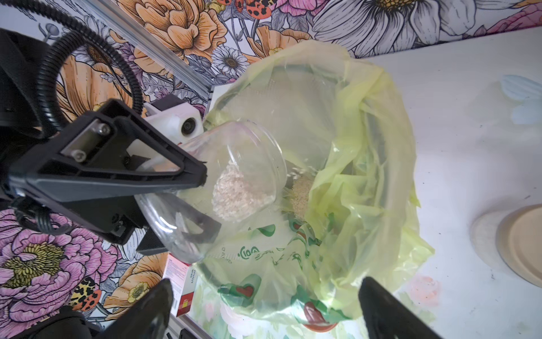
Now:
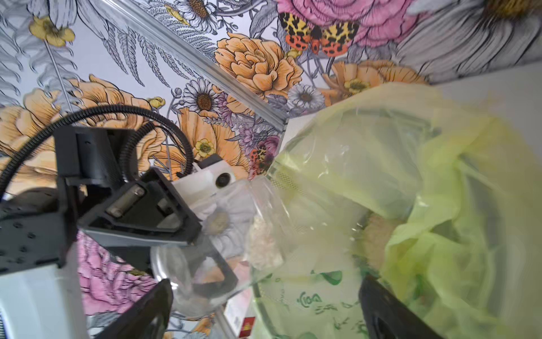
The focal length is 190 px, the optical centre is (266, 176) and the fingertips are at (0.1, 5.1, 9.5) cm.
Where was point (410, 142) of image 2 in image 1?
[328, 96]
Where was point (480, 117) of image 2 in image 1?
[375, 68]
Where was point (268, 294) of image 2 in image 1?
[210, 254]
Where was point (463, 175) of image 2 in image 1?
[365, 115]
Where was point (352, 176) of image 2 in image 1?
[281, 134]
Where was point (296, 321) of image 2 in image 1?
[239, 270]
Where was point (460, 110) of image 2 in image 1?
[362, 63]
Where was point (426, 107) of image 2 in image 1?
[340, 62]
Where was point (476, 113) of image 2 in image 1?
[372, 65]
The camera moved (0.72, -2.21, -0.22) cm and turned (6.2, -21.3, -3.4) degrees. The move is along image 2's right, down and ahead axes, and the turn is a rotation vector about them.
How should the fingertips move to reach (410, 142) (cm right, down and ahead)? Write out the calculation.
Match in image 1: (328, 96)
Lens distortion: small, but non-square pixels can throw off triangulation
Estimated depth ≈ 15.2 cm
Right of the camera = (x − centre x) × depth / focal length = (410 − 266) × 15.2 / 190 = 11.5 cm
Down from the camera = (y − centre y) × depth / focal length = (142 − 176) × 15.2 / 190 = -2.7 cm
From the fingertips = (right, down, depth) − fingertips = (11.5, -2.7, 15.2) − (0.1, 5.1, 9.5) = (11.4, -7.8, 5.7) cm
Would closing now pinch that exact spot? no
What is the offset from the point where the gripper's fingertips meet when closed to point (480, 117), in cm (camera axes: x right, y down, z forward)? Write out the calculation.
Match in image 1: (375, 68)
Lens distortion: small, but non-square pixels can throw off triangulation
Estimated depth ≈ 11.1 cm
Right of the camera ≈ 12.6 cm
Down from the camera ≈ -3.2 cm
From the fingertips = (right, down, depth) − fingertips = (12.6, -3.2, 11.1) − (0.1, 5.1, 9.5) = (12.5, -8.3, 1.6) cm
Would closing now pinch that exact spot? no
